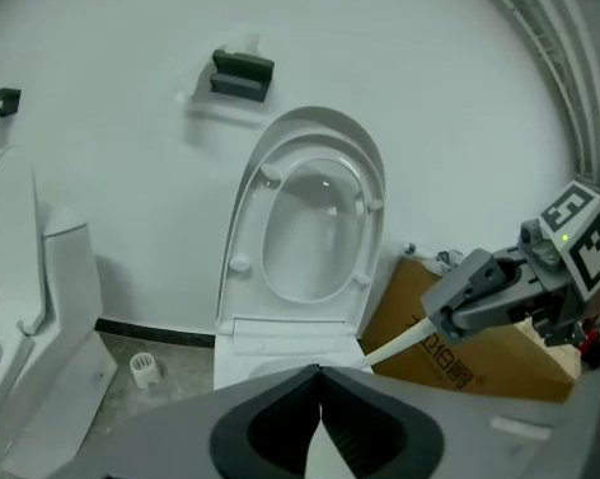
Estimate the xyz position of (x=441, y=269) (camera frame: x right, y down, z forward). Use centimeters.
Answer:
(52.9, 9.8, 60.6)

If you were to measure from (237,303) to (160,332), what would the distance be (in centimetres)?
64.3

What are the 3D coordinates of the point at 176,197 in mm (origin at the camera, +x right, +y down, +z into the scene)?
(-415, -152, 597)

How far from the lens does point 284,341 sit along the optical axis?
419 mm

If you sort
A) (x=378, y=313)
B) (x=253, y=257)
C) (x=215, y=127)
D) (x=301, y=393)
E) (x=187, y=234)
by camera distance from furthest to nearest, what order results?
(x=378, y=313) > (x=187, y=234) > (x=215, y=127) > (x=253, y=257) > (x=301, y=393)

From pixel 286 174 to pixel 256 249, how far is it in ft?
0.530

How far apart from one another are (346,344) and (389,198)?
57.5 cm

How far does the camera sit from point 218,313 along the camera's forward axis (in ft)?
1.285

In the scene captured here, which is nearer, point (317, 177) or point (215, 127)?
point (317, 177)

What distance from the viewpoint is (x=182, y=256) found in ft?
2.145

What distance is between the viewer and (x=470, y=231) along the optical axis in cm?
85.7

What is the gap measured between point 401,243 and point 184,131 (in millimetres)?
897

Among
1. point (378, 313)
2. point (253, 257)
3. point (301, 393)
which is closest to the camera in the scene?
point (301, 393)

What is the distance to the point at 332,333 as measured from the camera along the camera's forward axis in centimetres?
46.7

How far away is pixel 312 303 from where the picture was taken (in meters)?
0.434

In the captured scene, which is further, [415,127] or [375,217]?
[415,127]

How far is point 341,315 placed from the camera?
1.643 feet

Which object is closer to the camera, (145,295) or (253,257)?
(253,257)

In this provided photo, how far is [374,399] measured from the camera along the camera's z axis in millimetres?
54

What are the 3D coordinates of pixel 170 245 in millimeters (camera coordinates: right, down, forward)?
(-469, 10, 636)

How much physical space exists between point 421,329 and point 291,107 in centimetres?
69.0

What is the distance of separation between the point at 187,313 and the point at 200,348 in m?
0.211

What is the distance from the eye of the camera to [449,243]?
33.39 inches
